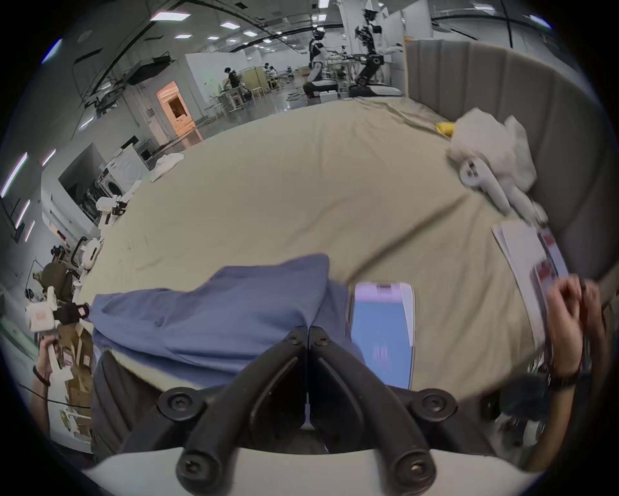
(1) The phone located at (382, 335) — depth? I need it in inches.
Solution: 6.5 inches
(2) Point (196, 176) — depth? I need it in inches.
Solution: 20.5 inches
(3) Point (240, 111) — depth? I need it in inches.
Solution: 156.2 inches
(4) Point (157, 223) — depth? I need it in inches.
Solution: 16.4 inches
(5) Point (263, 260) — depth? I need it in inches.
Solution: 10.2 inches
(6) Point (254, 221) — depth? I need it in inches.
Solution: 12.3 inches
